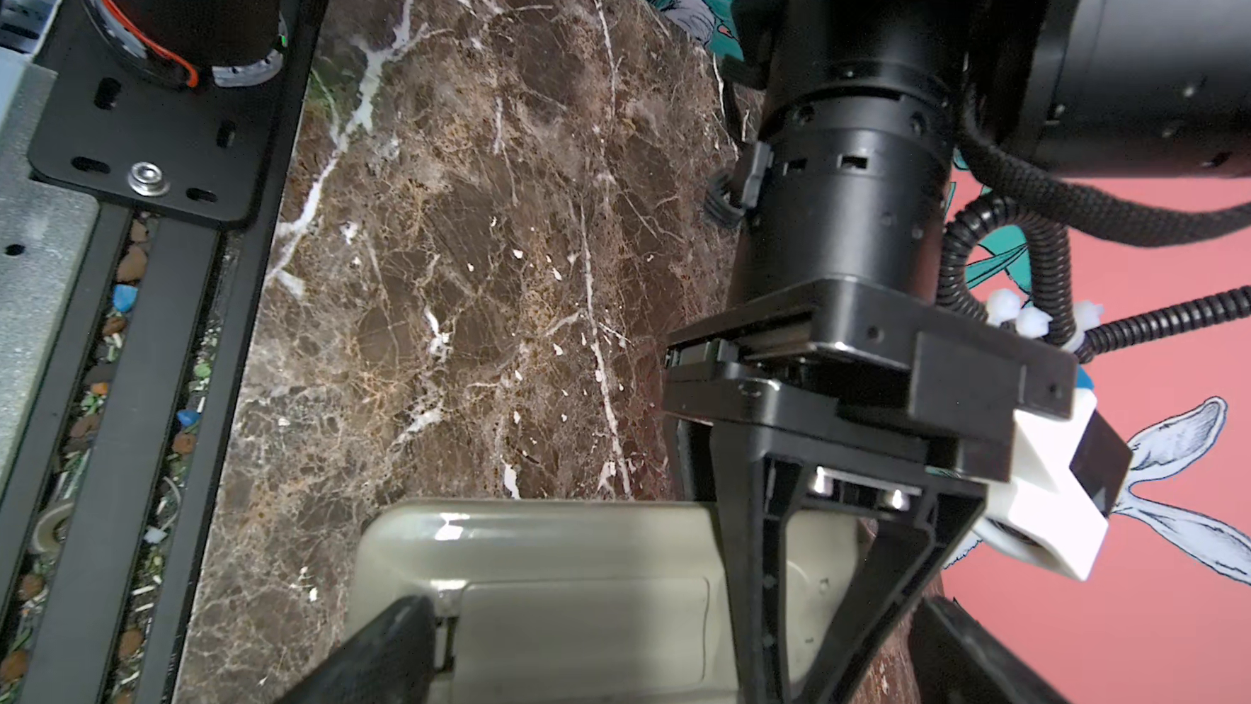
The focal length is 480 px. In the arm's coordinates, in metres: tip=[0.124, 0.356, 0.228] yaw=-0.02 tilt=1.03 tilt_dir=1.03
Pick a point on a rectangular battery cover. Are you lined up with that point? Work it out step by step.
Rectangular battery cover: at (583, 639)
Spot straight below the gripper: (616, 617)
Gap right in the picture ≈ -0.006 m
Gap up in the picture ≈ -0.004 m
Picture right, in the arm's axes = (cos(yaw), sin(yaw)) = (cos(-0.02), sin(-0.02)) = (1.000, -0.020)
Picture up, in the arm's axes = (-sin(yaw), cos(yaw)) = (0.020, 1.000)
Move = gap right * picture right + gap up * picture up = -0.006 * (1.000, -0.020) + (-0.004) * (0.020, 1.000) = (-0.006, -0.004) m
New position = tip + move = (0.124, 0.356) + (-0.006, -0.004) = (0.118, 0.352) m
Distance to move = sqrt((-0.006)^2 + (-0.004)^2) = 0.007 m
Lined up (within 0.02 m)? 0.007 < 0.02, so yes
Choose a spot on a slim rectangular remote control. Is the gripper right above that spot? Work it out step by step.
Slim rectangular remote control: at (553, 558)
Spot straight below the gripper: (616, 617)
Gap right in the picture ≈ -0.014 m
Gap up in the picture ≈ 0.011 m
Picture right, in the arm's axes = (cos(yaw), sin(yaw)) = (cos(-0.02), sin(-0.02)) = (1.000, -0.020)
Picture up, in the arm's axes = (-sin(yaw), cos(yaw)) = (0.020, 1.000)
Move = gap right * picture right + gap up * picture up = -0.014 * (1.000, -0.020) + 0.011 * (0.020, 1.000) = (-0.014, 0.011) m
New position = tip + move = (0.124, 0.356) + (-0.014, 0.011) = (0.110, 0.367) m
Distance to move = sqrt((-0.014)^2 + 0.011^2) = 0.018 m
Lined up (within 0.02 m)? 0.018 < 0.02, so yes
